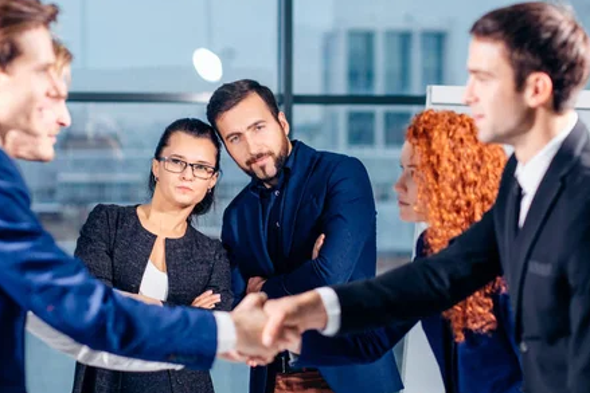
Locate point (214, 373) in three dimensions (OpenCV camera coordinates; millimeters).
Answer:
(-499, 1097, 6322)

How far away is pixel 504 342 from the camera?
7.57 ft

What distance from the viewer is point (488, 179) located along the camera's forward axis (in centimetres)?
244

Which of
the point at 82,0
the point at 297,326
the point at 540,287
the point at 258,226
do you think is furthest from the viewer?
the point at 82,0

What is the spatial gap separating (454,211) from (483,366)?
1.21 feet

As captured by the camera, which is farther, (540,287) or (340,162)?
(340,162)

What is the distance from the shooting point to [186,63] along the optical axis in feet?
20.5

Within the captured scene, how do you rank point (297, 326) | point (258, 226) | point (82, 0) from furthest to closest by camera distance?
point (82, 0) → point (258, 226) → point (297, 326)

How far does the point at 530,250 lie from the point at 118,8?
15.8 feet

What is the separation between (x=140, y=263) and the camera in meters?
3.25

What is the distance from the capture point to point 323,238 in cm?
319

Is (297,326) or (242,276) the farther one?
(242,276)

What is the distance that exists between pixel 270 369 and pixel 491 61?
5.10 ft

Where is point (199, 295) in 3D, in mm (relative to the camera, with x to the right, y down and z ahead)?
(-304, 317, 3258)

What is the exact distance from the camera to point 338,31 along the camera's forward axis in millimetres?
6644

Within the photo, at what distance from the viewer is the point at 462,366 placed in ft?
7.73

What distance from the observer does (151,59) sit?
626 cm

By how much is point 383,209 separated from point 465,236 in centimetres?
437

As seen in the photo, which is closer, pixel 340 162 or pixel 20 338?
pixel 20 338

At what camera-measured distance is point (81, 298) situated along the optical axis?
1.81 m

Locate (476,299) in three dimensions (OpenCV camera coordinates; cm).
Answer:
(41, 23, 230)

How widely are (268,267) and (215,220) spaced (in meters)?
2.91

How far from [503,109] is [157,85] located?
4393 mm
